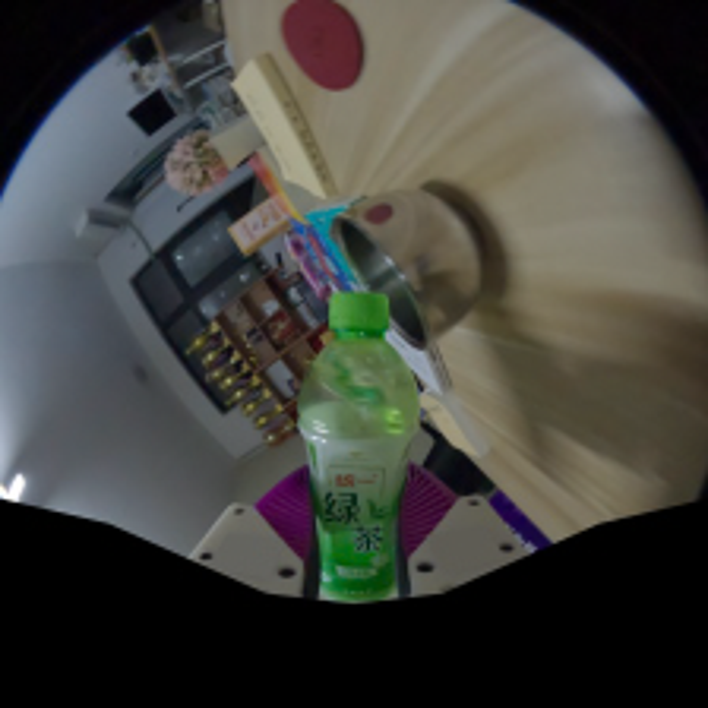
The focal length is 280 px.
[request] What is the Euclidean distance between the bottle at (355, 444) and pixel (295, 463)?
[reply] About 3.01 m.
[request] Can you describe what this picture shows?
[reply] A gripper with purple pads holds a green tea bottle near a shiny metal container on a light wooden surface, with a room and shelves in the background.
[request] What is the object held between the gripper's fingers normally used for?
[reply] It is used for holding a drink.
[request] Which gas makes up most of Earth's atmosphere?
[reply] Nitrogen
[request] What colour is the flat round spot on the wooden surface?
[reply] It is red.
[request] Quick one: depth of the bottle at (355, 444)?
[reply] About 0.10 m.
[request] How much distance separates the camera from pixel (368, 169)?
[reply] About 0.17 m.
